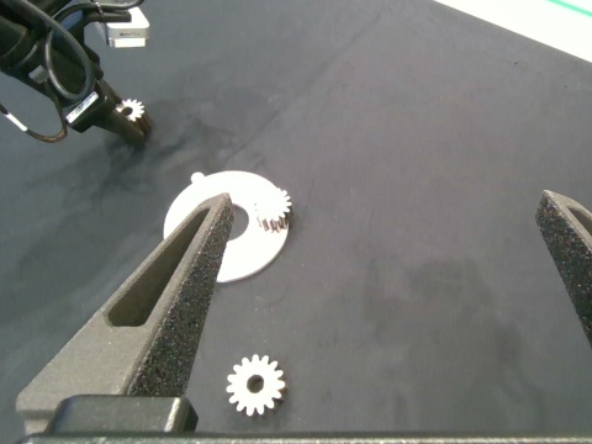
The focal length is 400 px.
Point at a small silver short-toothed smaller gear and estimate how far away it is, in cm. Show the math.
Position in the image: (257, 381)
Edges: (227, 388), (283, 381)
Size in pixels = sqrt((283 - 227)**2 + (388 - 381)**2) = 56 px
Real size ~ 5.0 cm
Depth = focal length * real size / size in pixels = 400 * 5.0 / 56 = 35.7 cm
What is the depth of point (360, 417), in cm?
36.8
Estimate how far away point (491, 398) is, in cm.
37.9
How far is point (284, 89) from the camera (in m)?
0.56
